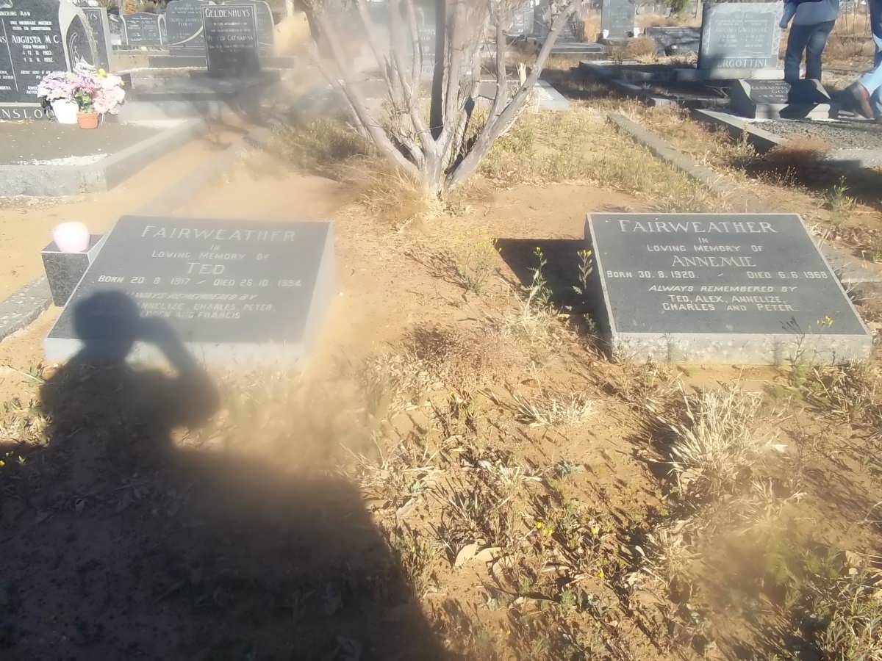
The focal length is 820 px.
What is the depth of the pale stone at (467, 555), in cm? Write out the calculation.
Endpoints: (453, 567), (477, 542)
Physical span ~ 7.6 cm
Apparent span = sqrt((477 - 453)**2 + (567 - 542)**2) = 35 px
Distance = focal length * physical span / apparent span = 820 * 7.6 / 35 = 178.1 cm
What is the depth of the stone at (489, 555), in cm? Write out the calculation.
Endpoints: (474, 558), (501, 553)
Physical span ~ 6.1 cm
Apparent span = sqrt((501 - 474)**2 + (558 - 553)**2) = 27 px
Distance = focal length * physical span / apparent span = 820 * 6.1 / 27 = 185.3 cm
